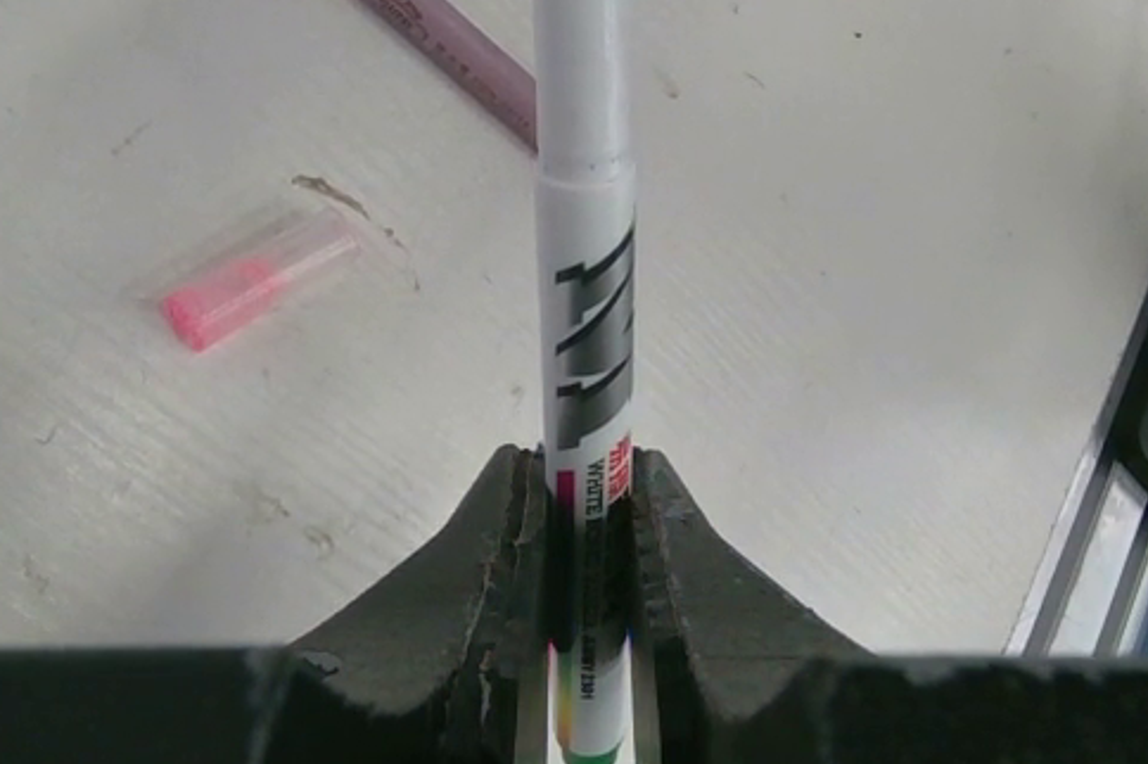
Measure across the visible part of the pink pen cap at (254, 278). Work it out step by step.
True span ≈ 4.0 cm
Endpoints: (174, 329), (345, 222)
Span in the image = √((345 - 174)² + (329 - 222)²) = 202 px
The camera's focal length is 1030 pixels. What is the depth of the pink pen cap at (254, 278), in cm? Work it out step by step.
Depth = focal length · true span / span in the image = 1030 · 4.0 / 202 = 20.4 cm
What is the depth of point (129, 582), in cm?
19.2
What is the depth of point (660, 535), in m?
0.106
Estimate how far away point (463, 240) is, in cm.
23.6
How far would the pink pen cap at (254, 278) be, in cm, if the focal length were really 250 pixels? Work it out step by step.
Depth = focal length · true span / span in the image = 250 · 4.0 / 202 = 5.0 cm
